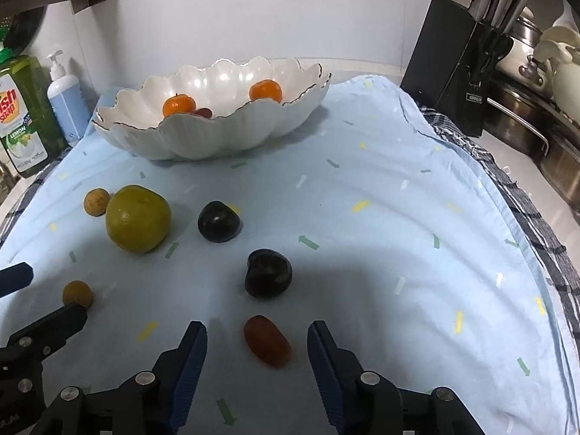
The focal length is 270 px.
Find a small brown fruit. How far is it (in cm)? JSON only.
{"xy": [264, 336], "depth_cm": 12.8}
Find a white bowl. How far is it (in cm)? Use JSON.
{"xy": [218, 136], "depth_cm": 20.4}
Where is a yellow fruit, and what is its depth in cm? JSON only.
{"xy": [139, 216], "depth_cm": 15.9}
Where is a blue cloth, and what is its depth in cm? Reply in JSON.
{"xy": [405, 249], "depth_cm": 16.3}
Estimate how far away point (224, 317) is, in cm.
14.6
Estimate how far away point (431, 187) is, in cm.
20.4
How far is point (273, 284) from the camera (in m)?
0.143
